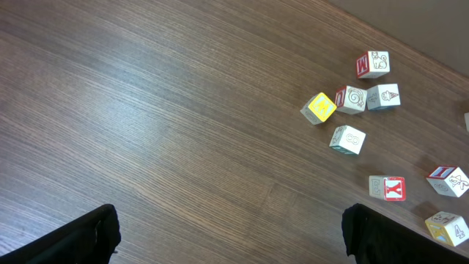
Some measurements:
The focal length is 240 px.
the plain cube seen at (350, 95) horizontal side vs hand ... Right.
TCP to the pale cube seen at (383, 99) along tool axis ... 24.0 cm.
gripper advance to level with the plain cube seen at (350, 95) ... 23.8 cm.
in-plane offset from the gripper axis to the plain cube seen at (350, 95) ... 15.6 cm to the right, 2.4 cm down.
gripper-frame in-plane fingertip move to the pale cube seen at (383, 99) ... 20.4 cm to the right, 2.9 cm down.
